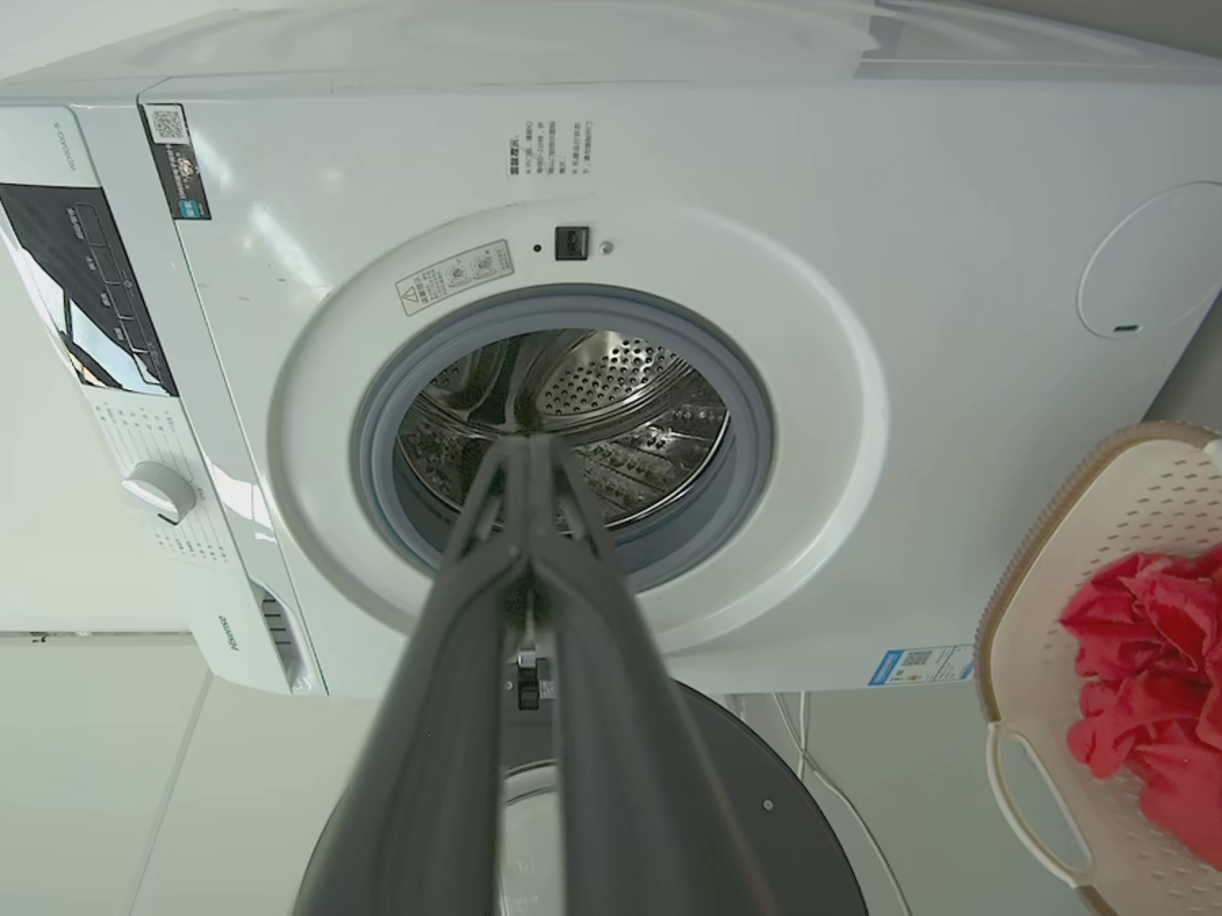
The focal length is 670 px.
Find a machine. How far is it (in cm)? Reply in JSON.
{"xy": [805, 248], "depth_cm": 41.9}
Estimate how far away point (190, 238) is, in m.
0.42
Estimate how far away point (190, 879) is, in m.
1.13
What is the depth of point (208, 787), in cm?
125.5
